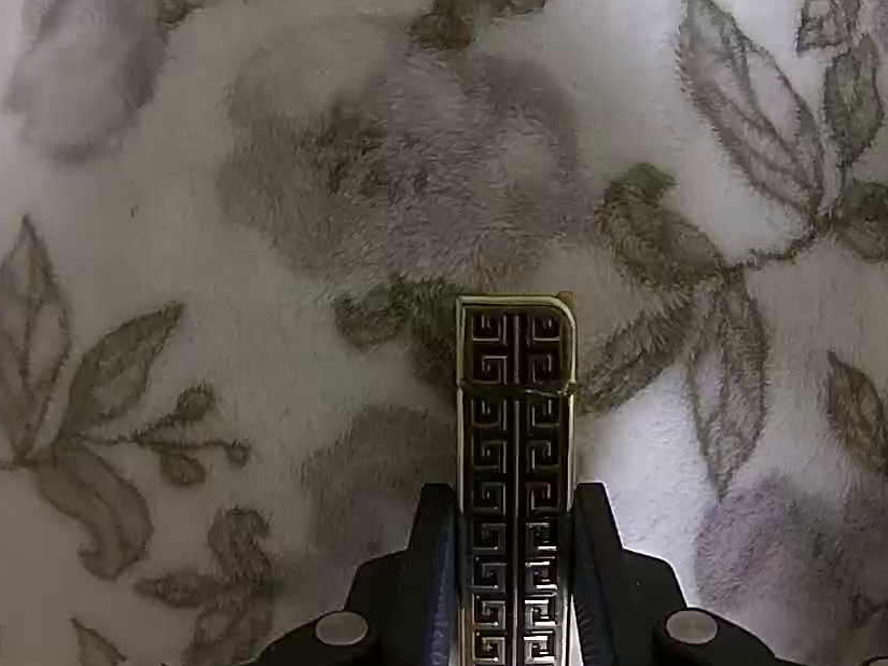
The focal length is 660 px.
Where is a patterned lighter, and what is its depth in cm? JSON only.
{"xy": [516, 457], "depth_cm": 11.2}
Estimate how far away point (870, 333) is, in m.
0.133
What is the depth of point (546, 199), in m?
0.128
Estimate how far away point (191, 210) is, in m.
0.123
